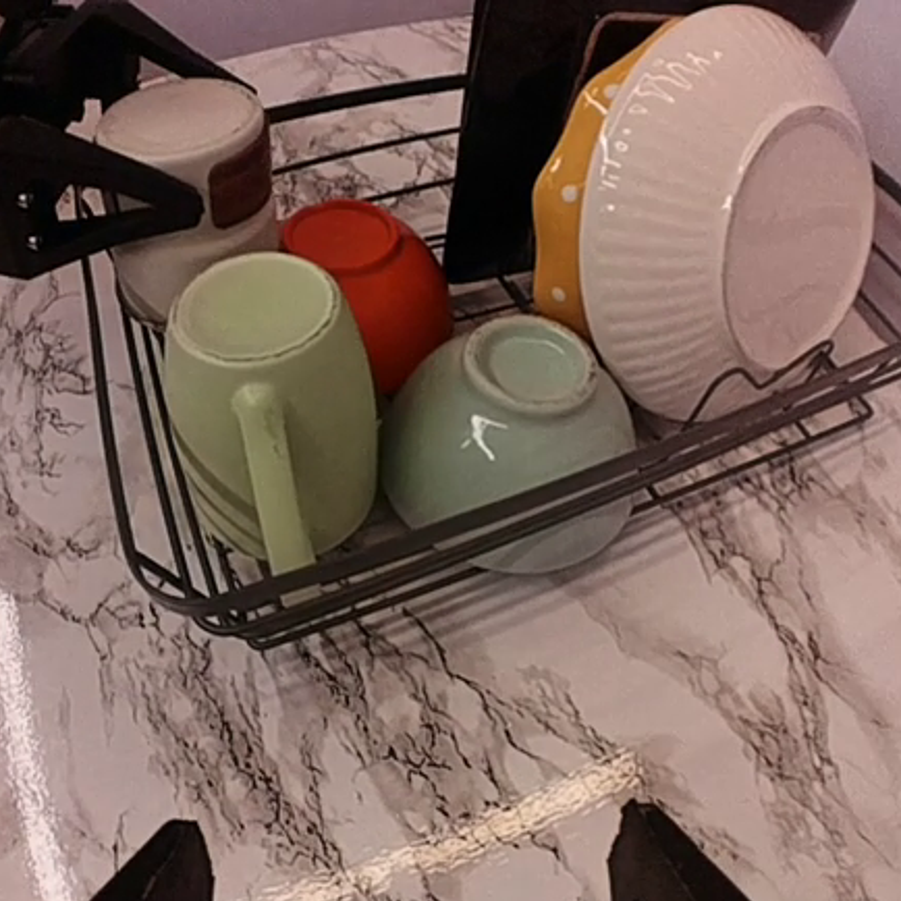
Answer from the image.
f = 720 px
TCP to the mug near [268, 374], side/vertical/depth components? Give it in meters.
Left: 0.041 m; up: 0.024 m; forward: 0.147 m.
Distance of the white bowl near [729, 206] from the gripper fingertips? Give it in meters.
0.244 m.
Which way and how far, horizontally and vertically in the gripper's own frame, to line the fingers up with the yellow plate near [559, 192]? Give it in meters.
Right: 0.062 m; up: 0.078 m.
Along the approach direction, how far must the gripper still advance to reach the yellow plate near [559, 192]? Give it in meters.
0.226 m.
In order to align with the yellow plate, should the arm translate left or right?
Right.
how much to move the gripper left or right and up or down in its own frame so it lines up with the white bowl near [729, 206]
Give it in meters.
Right: 0.123 m; up: 0.079 m.
